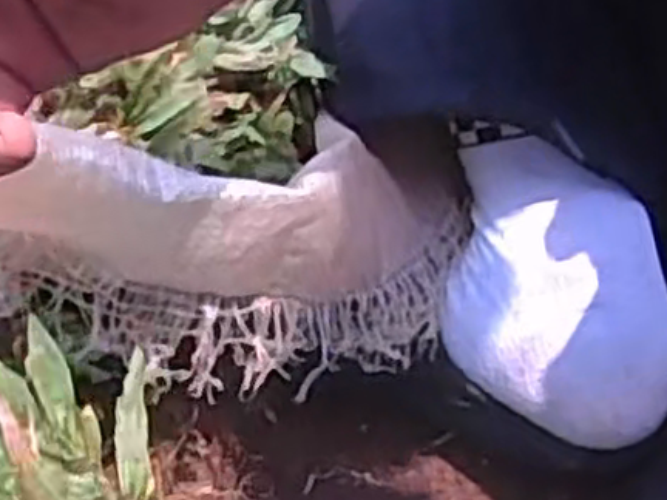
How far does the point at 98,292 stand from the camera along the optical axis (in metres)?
0.433

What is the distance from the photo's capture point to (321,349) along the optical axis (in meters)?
0.466

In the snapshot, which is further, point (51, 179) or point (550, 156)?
point (550, 156)

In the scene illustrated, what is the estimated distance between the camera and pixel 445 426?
0.613 m

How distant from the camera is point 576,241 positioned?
494 mm

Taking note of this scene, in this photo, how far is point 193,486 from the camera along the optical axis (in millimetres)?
559

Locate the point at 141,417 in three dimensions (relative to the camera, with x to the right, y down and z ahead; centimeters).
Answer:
(-5.6, 4.8, 30.6)

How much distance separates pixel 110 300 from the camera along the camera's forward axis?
434 millimetres

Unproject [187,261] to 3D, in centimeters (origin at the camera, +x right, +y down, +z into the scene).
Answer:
(-5.6, 0.4, 41.3)

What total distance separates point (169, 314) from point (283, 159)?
0.101 meters

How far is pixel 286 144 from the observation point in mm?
500

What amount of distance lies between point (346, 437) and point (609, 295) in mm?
178

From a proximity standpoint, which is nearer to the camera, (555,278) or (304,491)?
(555,278)

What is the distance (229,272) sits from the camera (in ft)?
1.395

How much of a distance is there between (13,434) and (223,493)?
305 mm

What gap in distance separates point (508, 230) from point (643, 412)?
0.365 feet

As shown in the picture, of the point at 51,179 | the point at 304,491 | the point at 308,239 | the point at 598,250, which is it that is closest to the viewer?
the point at 51,179

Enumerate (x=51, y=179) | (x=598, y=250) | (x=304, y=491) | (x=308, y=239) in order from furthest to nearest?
(x=304, y=491), (x=598, y=250), (x=308, y=239), (x=51, y=179)

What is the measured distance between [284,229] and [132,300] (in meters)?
0.073

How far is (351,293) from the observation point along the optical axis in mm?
464

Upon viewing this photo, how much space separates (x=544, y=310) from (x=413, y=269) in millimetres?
64

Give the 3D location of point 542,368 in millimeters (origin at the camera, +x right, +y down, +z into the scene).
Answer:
(98, 56, 510)

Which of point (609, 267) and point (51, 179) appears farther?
point (609, 267)
